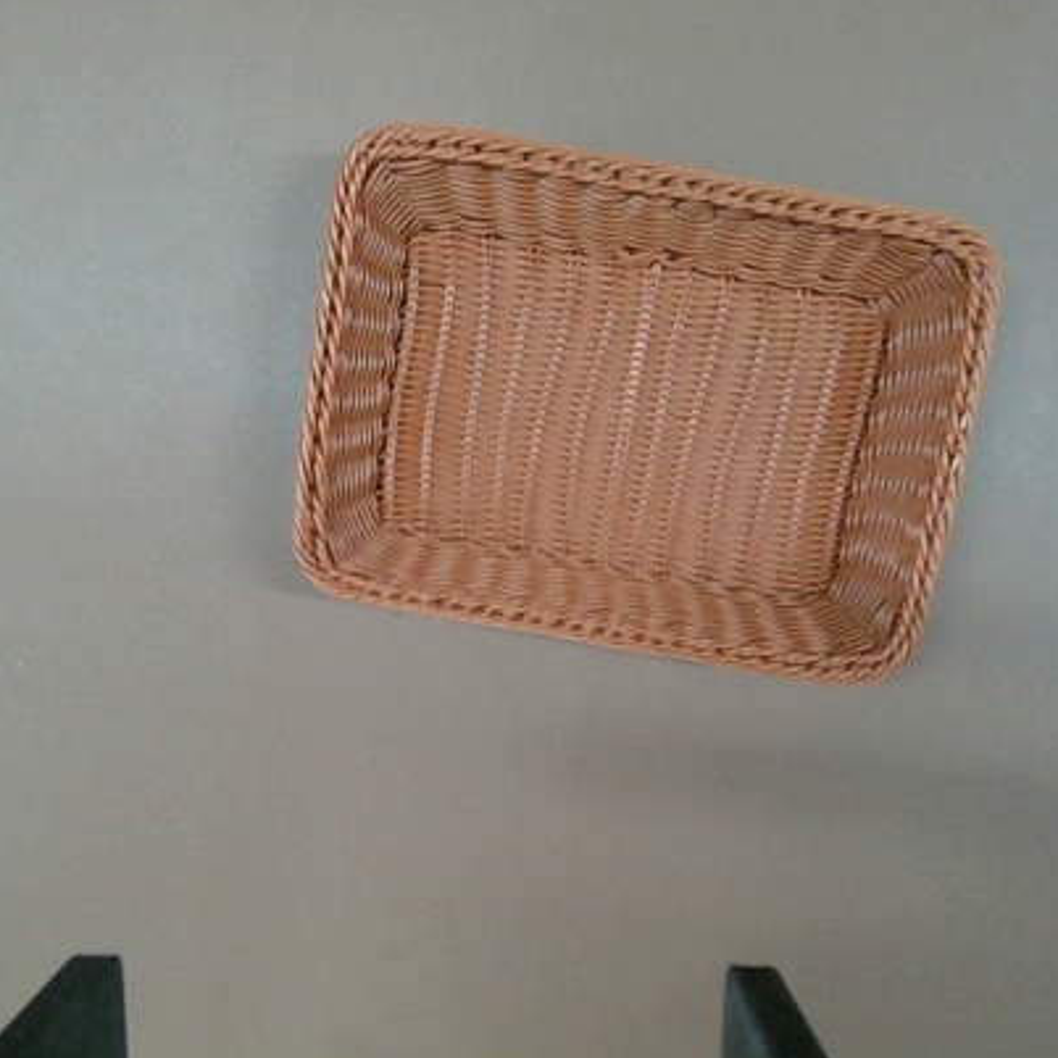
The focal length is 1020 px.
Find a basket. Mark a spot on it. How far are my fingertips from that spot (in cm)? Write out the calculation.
Where the fingertips would meet: pixel (425, 1020), depth ≈ 16.4 cm
Basket: pixel (635, 406), depth ≈ 58.9 cm
Forward = object depth - fingertip depth = 58.9 - 16.4 = 42.5 cm
Right of the fingertips ≈ 9.4 cm
Down from the fingertips ≈ -19.4 cm
Distance = √(forward² + right² + down²) = √(42.5² + 9.4² + (-19.4)²) = 47.7 cm
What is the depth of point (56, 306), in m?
0.587
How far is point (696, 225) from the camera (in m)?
0.537
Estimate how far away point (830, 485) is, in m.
0.596
